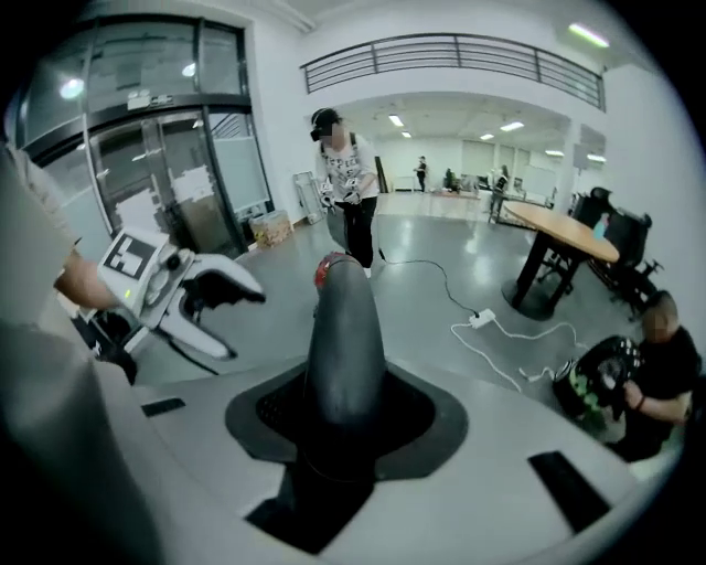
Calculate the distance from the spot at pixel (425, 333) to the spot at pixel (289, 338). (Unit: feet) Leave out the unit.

3.4

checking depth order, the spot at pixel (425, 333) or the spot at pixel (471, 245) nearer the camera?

spot at pixel (425, 333)

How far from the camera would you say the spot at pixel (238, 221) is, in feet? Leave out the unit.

8.6

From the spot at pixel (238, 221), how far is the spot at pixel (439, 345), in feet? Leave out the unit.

11.1

